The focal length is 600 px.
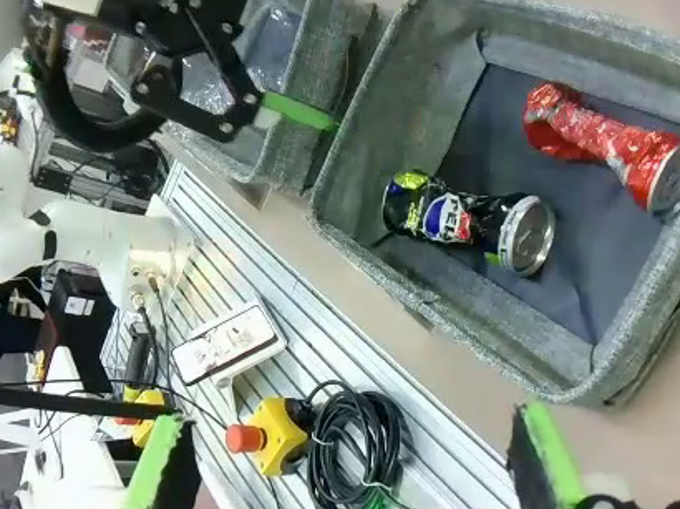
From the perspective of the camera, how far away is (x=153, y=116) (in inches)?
12.63

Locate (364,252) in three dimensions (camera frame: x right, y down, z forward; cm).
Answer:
(1.8, -0.1, 45.3)

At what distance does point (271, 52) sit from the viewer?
736mm

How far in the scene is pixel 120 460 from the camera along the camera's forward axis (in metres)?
1.043

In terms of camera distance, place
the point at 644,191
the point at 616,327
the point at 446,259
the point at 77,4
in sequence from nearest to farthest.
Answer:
the point at 77,4 → the point at 644,191 → the point at 616,327 → the point at 446,259

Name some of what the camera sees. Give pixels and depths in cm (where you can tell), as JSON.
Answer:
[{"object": "yellow stop box", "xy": [276, 431], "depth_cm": 72.6}, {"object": "basket", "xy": [473, 314]}]

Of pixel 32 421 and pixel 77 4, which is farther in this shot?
pixel 32 421

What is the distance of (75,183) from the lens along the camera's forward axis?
2.498 metres

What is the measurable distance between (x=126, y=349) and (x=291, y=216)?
2.123 ft

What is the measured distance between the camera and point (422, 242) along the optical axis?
0.501 metres

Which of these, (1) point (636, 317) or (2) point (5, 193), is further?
(2) point (5, 193)

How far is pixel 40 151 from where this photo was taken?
2.371 meters

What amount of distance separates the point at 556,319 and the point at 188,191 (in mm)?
877

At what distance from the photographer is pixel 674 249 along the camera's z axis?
27.6 centimetres

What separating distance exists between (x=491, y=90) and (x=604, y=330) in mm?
220

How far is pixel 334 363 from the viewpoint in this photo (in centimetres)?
76.2

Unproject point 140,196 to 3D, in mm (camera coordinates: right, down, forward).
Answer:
(-935, -270, 2691)

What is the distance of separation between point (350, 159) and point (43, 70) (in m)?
0.274
